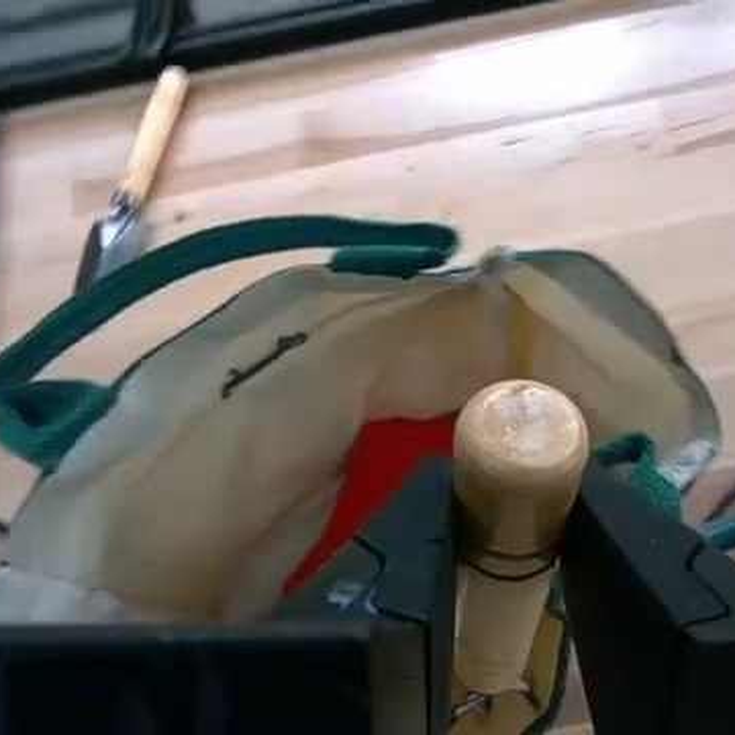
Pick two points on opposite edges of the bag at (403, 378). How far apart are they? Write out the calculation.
Physical span: about 17.3 cm
Opposite edges: (43, 474), (653, 313)
Apparent span = sqrt((653 - 43)^2 + (474 - 313)^2) = 631 px
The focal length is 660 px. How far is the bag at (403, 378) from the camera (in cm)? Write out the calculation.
Depth = focal length * physical span / apparent span = 660 * 17.3 / 631 = 18.1 cm
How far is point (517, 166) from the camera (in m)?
0.38
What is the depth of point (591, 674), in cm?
8.0
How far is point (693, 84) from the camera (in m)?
0.40
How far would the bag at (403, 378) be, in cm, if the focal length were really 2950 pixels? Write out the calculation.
Depth = focal length * physical span / apparent span = 2950 * 17.3 / 631 = 80.9 cm
